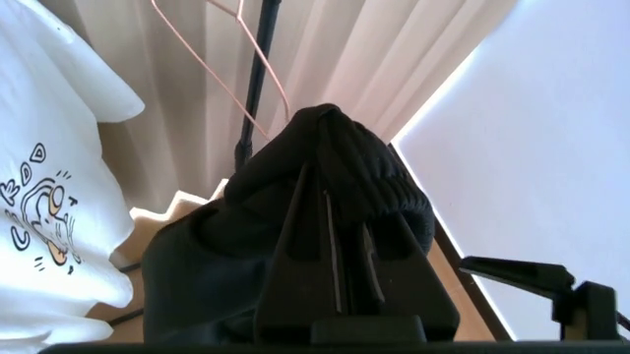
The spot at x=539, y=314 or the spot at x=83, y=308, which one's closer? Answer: the spot at x=83, y=308
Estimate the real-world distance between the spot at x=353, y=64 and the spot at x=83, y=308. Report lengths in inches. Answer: 36 inches
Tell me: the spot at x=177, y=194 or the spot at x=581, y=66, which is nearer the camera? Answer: the spot at x=581, y=66
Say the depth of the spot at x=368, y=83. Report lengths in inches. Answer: 46 inches
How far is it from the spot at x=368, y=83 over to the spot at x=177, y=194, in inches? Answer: 35 inches
